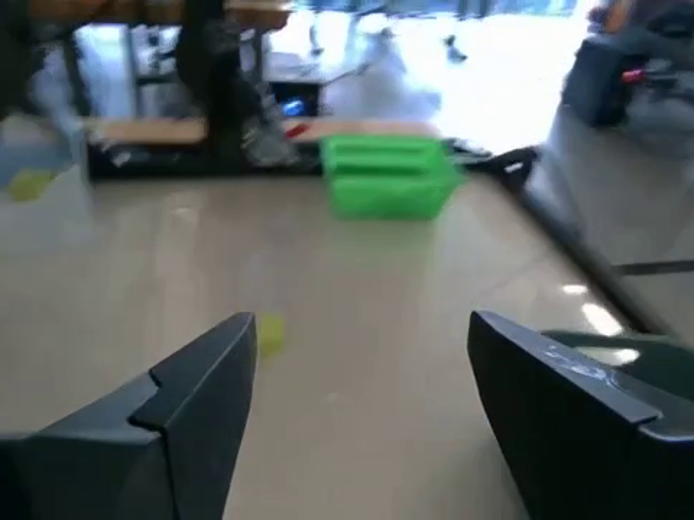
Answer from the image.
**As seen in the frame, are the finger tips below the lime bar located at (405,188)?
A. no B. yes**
B

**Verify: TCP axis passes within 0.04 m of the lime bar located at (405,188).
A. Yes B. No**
B

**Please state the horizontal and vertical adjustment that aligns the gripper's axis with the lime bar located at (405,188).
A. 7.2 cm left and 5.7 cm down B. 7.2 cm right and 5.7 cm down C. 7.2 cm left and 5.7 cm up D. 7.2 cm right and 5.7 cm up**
B

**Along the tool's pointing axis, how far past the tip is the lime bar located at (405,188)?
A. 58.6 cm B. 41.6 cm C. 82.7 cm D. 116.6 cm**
B

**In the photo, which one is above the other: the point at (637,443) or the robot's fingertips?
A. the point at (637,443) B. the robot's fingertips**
B

